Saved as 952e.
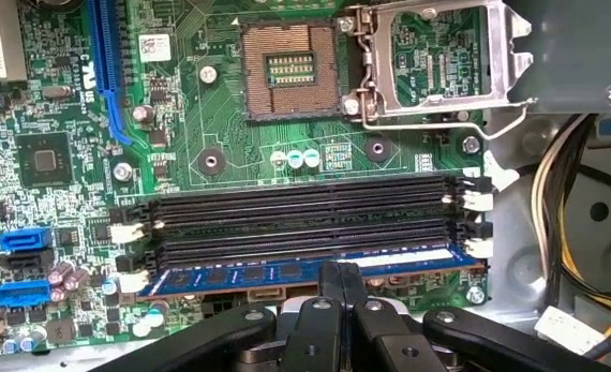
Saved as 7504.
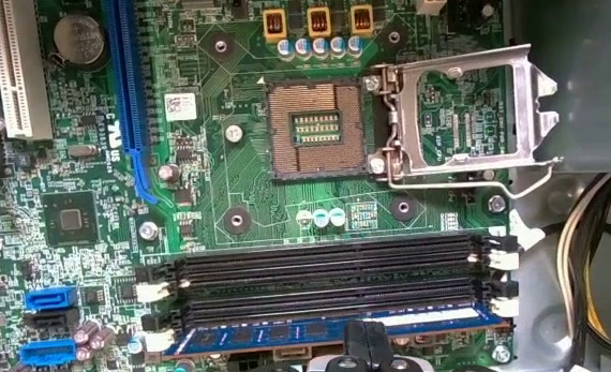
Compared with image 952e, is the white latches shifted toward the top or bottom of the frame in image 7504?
Bottom
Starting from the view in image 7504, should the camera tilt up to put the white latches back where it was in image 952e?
No
